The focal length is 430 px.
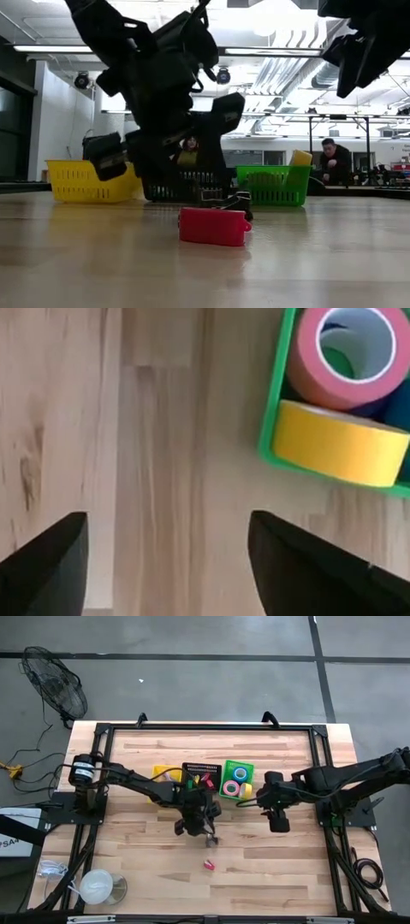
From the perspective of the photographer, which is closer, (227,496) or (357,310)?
(357,310)

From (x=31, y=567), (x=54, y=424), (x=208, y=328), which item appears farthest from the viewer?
(x=208, y=328)

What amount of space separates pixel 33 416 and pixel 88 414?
3.2 centimetres

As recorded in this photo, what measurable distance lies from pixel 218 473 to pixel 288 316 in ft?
0.311

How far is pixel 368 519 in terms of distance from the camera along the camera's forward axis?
279 mm

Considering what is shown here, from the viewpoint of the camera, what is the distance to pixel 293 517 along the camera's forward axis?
0.883 feet

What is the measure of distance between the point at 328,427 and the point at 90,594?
0.506 feet

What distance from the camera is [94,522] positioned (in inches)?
9.59

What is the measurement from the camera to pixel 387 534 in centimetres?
28.1

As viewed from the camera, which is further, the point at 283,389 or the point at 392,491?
the point at 283,389

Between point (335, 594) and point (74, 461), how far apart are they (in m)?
0.197

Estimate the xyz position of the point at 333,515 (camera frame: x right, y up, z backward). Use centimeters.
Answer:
(7.5, -3.2, -27.4)

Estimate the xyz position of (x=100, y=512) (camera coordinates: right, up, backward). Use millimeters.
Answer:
(-61, -30, -245)

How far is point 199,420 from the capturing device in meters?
0.262

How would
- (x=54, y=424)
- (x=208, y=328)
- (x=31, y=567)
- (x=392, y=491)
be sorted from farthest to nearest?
(x=208, y=328), (x=54, y=424), (x=392, y=491), (x=31, y=567)

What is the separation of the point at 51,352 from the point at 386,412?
19.3 centimetres

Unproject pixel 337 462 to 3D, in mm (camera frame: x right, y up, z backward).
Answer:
(55, 0, -195)

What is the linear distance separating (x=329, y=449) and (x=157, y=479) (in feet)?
0.332

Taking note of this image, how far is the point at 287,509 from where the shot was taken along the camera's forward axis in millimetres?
269

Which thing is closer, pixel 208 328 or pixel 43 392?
pixel 43 392

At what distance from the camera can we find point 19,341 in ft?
0.798

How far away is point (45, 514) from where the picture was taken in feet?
0.780

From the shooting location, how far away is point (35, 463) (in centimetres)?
23.9
